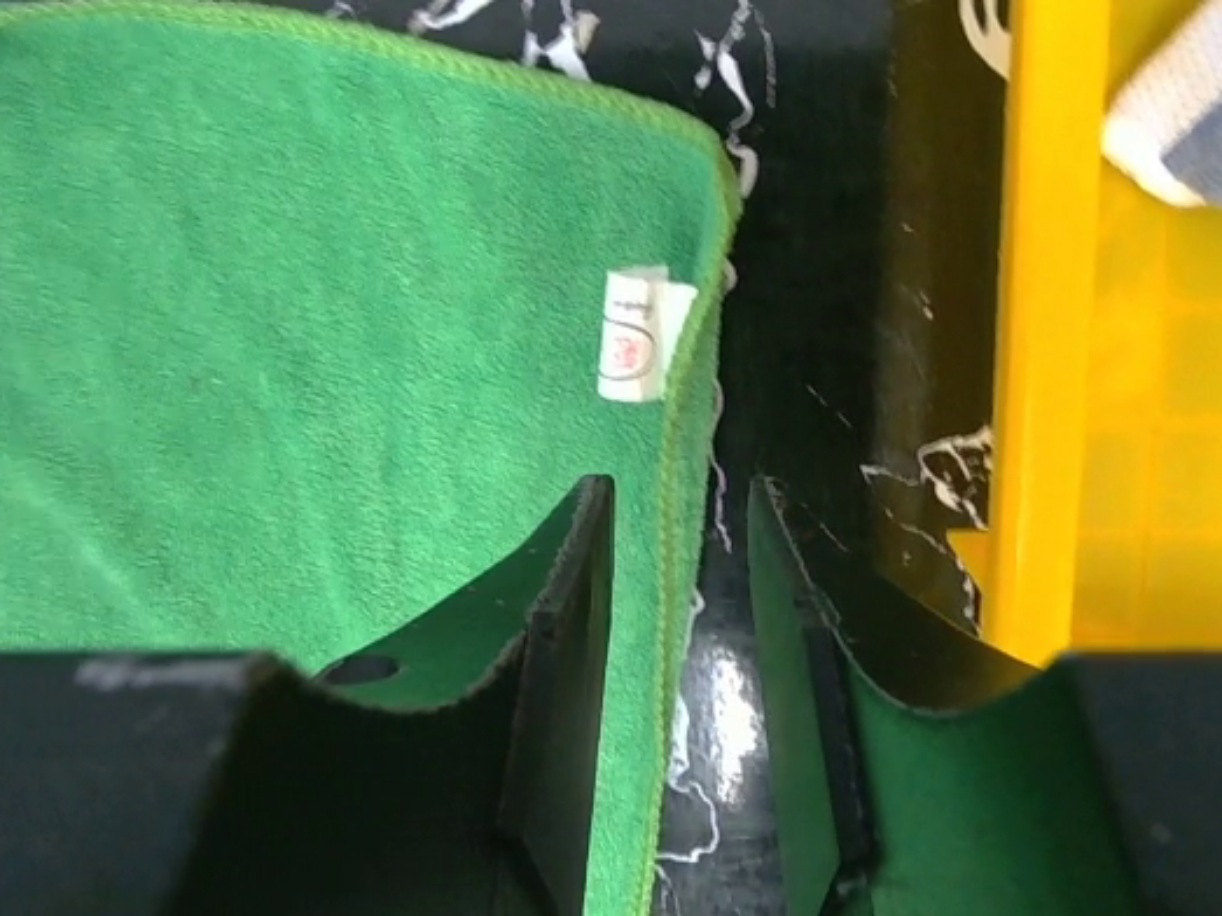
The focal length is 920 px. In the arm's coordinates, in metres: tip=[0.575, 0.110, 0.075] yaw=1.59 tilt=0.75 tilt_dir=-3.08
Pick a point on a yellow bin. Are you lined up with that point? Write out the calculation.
Yellow bin: pixel (1202, 491)
Where the gripper would land, going straight down: (690, 443)
Offset right in the image: about 0.115 m
Offset up in the image: about -0.013 m
Image right, in the arm's axes = (cos(yaw), sin(yaw)) = (cos(1.59), sin(1.59)) = (-0.019, 1.000)
Image up, in the arm's axes = (-sin(yaw), cos(yaw)) = (-1.000, -0.019)
Move = offset right * image right + offset up * image up = 0.115 * (-0.019, 1.000) + (-0.013) * (-1.000, -0.019) = (0.011, 0.115) m
Target = tip + move = (0.575, 0.110) + (0.011, 0.115) = (0.586, 0.225) m
Length of the move = sqrt(0.011^2 + 0.115^2) = 0.116 m
Lined up (within 0.02 m)? 0.116 >= 0.02, so no
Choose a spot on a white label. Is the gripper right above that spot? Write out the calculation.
White label: pixel (646, 309)
Where the gripper would land, going straight down: (690, 443)
Offset right in the image: about -0.008 m
Offset up in the image: about 0.029 m
Image right, in the arm's axes = (cos(yaw), sin(yaw)) = (cos(1.59), sin(1.59)) = (-0.019, 1.000)
Image up, in the arm's axes = (-sin(yaw), cos(yaw)) = (-1.000, -0.019)
Move = offset right * image right + offset up * image up = -0.008 * (-0.019, 1.000) + 0.029 * (-1.000, -0.019) = (-0.029, -0.009) m
Target = tip + move = (0.575, 0.110) + (-0.029, -0.009) = (0.546, 0.101) m
Length of the move = sqrt((-0.029)^2 + (-0.009)^2) = 0.030 m
Lined up (within 0.02 m)? 0.030 >= 0.02, so no
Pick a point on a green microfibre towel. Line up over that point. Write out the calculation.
Green microfibre towel: pixel (272, 265)
Where the gripper would land, going straight down: (690, 443)
Offset right in the image: about -0.094 m
Offset up in the image: about 0.039 m
Image right, in the arm's axes = (cos(yaw), sin(yaw)) = (cos(1.59), sin(1.59)) = (-0.019, 1.000)
Image up, in the arm's axes = (-sin(yaw), cos(yaw)) = (-1.000, -0.019)
Move = offset right * image right + offset up * image up = -0.094 * (-0.019, 1.000) + 0.039 * (-1.000, -0.019) = (-0.037, -0.095) m
Target = tip + move = (0.575, 0.110) + (-0.037, -0.095) = (0.538, 0.015) m
Length of the move = sqrt((-0.037)^2 + (-0.095)^2) = 0.102 m
Already lined up (within 0.02 m)? 0.102 >= 0.02, so no
